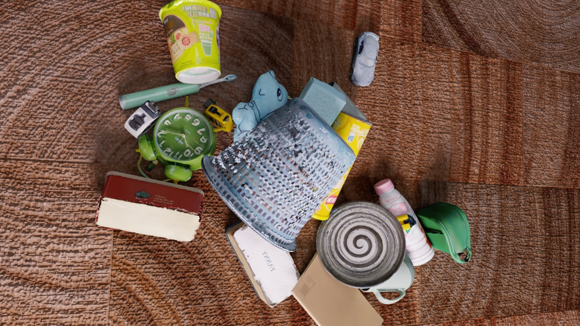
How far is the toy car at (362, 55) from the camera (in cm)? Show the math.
Edges: (369, 31), (360, 86)
True size across the line of sight ≈ 12.4 cm
Size in the image = √((369 - 360)² + (86 - 31)²) = 56 px
Focal length ≈ 420 px
Depth = focal length · true size / size in the image = 420 · 12.4 / 56 = 93.0 cm
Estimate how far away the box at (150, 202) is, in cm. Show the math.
Edges: (100, 198), (201, 218)
True size across the line of sight ≈ 17.7 cm
Size in the image = √((201 - 100)² + (218 - 198)²) = 103 px
Depth = focal length · true size / size in the image = 420 · 17.7 / 103 = 72.2 cm
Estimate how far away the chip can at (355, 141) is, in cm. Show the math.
Edges: (358, 118), (312, 217)
True size across the line of sight ≈ 21.6 cm
Size in the image = √((358 - 312)² + (217 - 118)²) = 109 px
Depth = focal length · true size / size in the image = 420 · 21.6 / 109 = 83.2 cm
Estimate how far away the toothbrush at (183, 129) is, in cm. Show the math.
Edges: (147, 160), (200, 112)
True size across the line of sight ≈ 13.5 cm
Size in the image = √((200 - 147)² + (160 - 112)²) = 72 px
Depth = focal length · true size / size in the image = 420 · 13.5 / 72 = 78.8 cm
